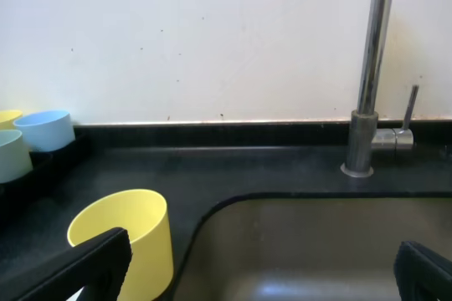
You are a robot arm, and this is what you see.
<question>Which piece, left or right, would the faucet land in if the picture were sliced top to bottom at a point between the faucet and the yellow cup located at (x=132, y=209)?</question>
<answer>Right</answer>
<question>If the gripper moves left in the camera's view, relative to the yellow cup is it heading away from it or toward it?</question>
<answer>Toward it</answer>
<question>To shove the faucet toward the middle of the image, which side of it do you press on, right or left?</question>
<answer>Right</answer>
<question>Measuring distance in pixels from the image's bottom edge, which of the faucet or the yellow cup is closer?</question>
<answer>The yellow cup</answer>
